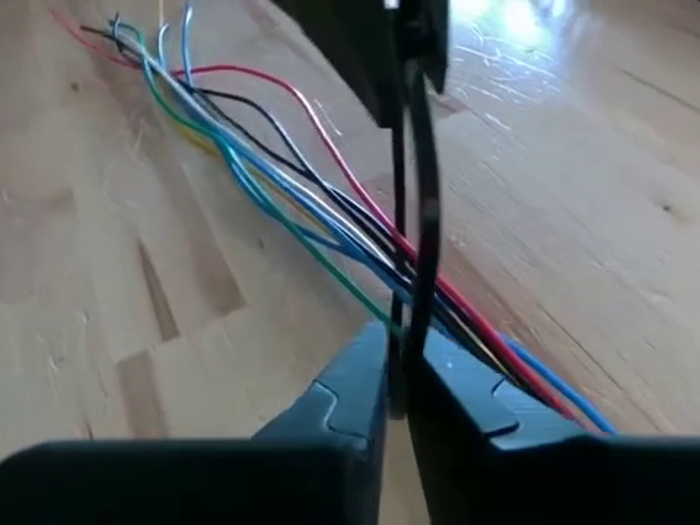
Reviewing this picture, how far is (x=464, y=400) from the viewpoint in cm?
6.7

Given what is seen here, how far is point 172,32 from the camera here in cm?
28.8

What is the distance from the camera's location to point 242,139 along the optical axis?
214mm

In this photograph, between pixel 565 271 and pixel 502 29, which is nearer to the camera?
pixel 565 271

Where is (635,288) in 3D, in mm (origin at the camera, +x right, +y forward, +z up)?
(93, 153, -8)

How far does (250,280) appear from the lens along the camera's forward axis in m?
0.162

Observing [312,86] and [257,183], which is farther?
[312,86]

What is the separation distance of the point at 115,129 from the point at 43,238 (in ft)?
0.230

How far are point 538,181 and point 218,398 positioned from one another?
14.3cm

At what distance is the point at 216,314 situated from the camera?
0.153m

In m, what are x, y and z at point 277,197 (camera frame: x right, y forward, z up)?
(-0.028, 0.188, 0.026)

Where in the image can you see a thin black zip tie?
(419, 190)

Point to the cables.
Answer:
(251,146)

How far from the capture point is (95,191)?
195mm

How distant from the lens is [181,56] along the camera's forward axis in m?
0.268

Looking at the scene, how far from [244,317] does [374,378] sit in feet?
0.283

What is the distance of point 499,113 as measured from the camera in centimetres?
21.9

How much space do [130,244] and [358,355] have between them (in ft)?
0.411

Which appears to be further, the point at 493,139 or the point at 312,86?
the point at 312,86
